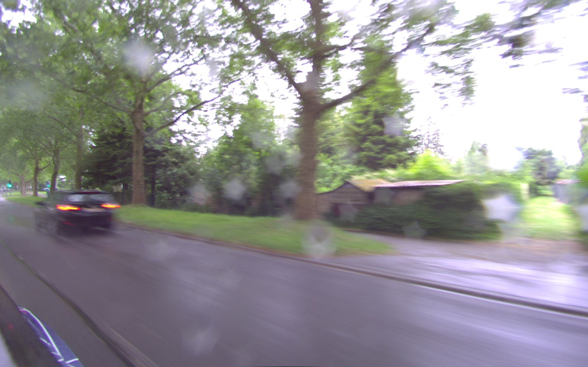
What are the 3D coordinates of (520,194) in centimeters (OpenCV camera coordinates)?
(1073, 57, 1421)

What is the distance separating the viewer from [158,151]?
3146 centimetres

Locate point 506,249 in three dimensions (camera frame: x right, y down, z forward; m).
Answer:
(7.19, 2.15, 10.14)

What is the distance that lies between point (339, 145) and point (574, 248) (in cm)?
1107

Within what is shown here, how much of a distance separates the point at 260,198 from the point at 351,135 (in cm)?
1653

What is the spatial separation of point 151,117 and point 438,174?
22.8 meters

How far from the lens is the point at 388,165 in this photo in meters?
28.9

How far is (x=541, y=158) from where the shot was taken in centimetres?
3940

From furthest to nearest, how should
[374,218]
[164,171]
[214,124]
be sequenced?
[164,171] > [214,124] > [374,218]

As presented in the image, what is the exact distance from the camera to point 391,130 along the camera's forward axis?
3135cm

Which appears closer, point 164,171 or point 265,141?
point 265,141

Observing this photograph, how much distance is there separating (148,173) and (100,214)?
23059 millimetres

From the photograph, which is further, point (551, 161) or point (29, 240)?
point (551, 161)

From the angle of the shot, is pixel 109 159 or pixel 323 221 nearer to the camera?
pixel 323 221

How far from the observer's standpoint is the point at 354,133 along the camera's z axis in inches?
1205

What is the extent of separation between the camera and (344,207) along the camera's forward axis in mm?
16112

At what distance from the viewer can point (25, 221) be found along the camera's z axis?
47.2 feet

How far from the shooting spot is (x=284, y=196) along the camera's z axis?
680 inches

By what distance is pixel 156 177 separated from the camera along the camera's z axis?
28.6 meters

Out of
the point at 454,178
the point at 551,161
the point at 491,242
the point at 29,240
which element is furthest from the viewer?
the point at 551,161

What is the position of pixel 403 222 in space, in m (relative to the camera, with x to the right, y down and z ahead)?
(4.98, 1.70, 13.32)

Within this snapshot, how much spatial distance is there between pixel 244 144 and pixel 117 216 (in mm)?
17319

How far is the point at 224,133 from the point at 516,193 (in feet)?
65.6
